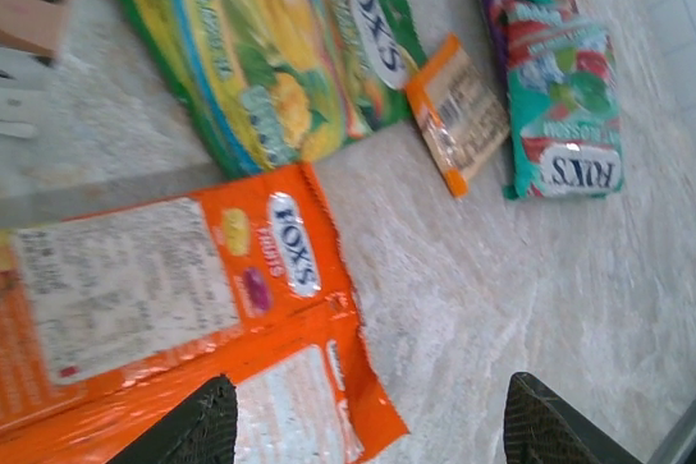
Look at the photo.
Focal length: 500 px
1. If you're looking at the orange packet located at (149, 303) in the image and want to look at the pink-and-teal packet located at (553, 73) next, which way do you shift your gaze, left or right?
right
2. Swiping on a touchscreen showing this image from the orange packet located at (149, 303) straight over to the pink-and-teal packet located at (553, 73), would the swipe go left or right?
right
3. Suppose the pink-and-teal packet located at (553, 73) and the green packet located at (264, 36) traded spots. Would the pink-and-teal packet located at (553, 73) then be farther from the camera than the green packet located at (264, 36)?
no
